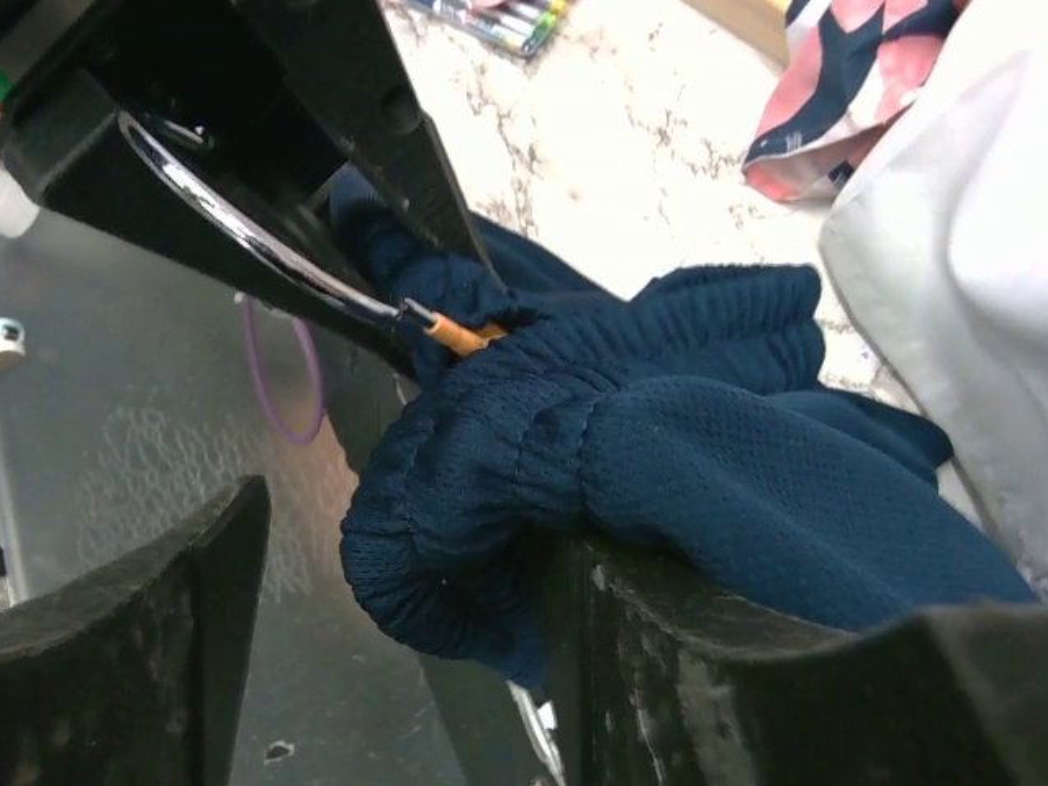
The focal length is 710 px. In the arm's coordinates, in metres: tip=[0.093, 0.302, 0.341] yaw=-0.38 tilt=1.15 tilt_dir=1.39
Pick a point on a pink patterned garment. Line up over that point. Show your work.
Pink patterned garment: at (862, 41)
Going straight down, the gripper lands at: (635, 538)
Offset right in the image ≈ 0.145 m
Offset up in the image ≈ 0.239 m
Image right, in the arm's axes = (cos(yaw), sin(yaw)) = (cos(-0.38), sin(-0.38)) = (0.929, -0.371)
Image up, in the arm's axes = (-sin(yaw), cos(yaw)) = (0.371, 0.929)
Move = offset right × image right + offset up × image up = 0.145 × (0.929, -0.371) + 0.239 × (0.371, 0.929) = (0.223, 0.168) m
Target = tip + move = (0.093, 0.302) + (0.223, 0.168) = (0.316, 0.470) m
Length of the move = √(0.223² + 0.168²) = 0.279 m
Lined up before the move (within 0.02 m)? 0.279 ≥ 0.02, so no
